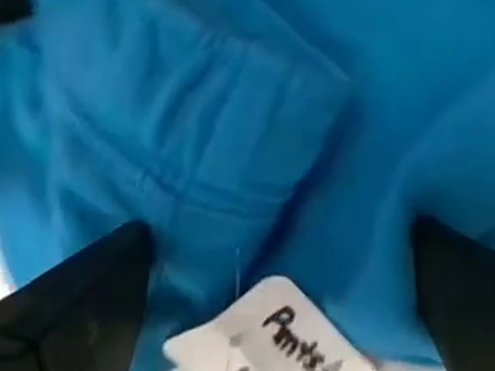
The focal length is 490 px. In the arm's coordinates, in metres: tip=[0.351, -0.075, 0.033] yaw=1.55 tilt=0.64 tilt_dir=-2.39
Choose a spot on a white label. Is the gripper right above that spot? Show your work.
White label: at (266, 347)
Where the gripper would land: (299, 238)
Offset right in the picture ≈ -0.006 m
Offset up in the picture ≈ -0.026 m
Picture right, in the arm's axes = (cos(yaw), sin(yaw)) = (cos(1.55), sin(1.55)) = (0.021, 1.000)
Picture up, in the arm's axes = (-sin(yaw), cos(yaw)) = (-1.000, 0.021)
Move = offset right * picture right + offset up * picture up = -0.006 * (0.021, 1.000) + (-0.026) * (-1.000, 0.021) = (0.026, -0.007) m
Target = tip + move = (0.351, -0.075) + (0.026, -0.007) = (0.377, -0.082) m
Length of the move = sqrt(0.026^2 + (-0.007)^2) = 0.027 m
Lined up (within 0.02 m)? 0.027 >= 0.02, so no
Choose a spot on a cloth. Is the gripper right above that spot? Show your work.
Cloth: at (352, 68)
Where the gripper would land: (299, 238)
Offset right in the picture ≈ 0.013 m
Offset up in the picture ≈ 0.042 m
Picture right, in the arm's axes = (cos(yaw), sin(yaw)) = (cos(1.55), sin(1.55)) = (0.021, 1.000)
Picture up, in the arm's axes = (-sin(yaw), cos(yaw)) = (-1.000, 0.021)
Move = offset right * picture right + offset up * picture up = 0.013 * (0.021, 1.000) + 0.042 * (-1.000, 0.021) = (-0.042, 0.014) m
Target = tip + move = (0.351, -0.075) + (-0.042, 0.014) = (0.309, -0.061) m
Length of the move = sqrt((-0.042)^2 + 0.014^2) = 0.044 m
Lined up (within 0.02 m)? 0.044 >= 0.02, so no
